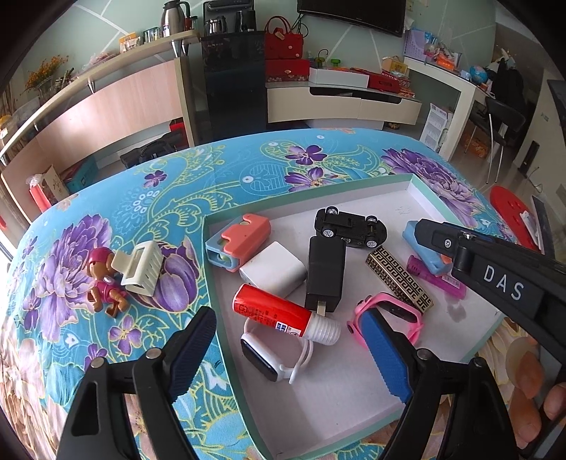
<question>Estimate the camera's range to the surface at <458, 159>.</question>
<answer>The surface at <458, 159> lies at roughly 142.0 centimetres from the camera.</answer>
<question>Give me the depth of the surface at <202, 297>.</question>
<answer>The surface at <202, 297> lies at roughly 19.1 centimetres from the camera.</answer>
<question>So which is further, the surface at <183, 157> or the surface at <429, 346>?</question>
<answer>Between the surface at <429, 346> and the surface at <183, 157>, the one that lies farther from the camera is the surface at <183, 157>.</answer>
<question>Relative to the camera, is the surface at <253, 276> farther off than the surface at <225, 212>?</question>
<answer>no</answer>
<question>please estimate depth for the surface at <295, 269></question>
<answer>From where the picture was taken, the surface at <295, 269> is about 17.6 centimetres away.</answer>
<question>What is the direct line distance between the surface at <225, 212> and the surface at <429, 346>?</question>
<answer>As the crow flies, the surface at <225, 212> to the surface at <429, 346> is 24.3 centimetres.</answer>
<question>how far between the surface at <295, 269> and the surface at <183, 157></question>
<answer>The actual distance between the surface at <295, 269> and the surface at <183, 157> is close to 29.0 centimetres.</answer>
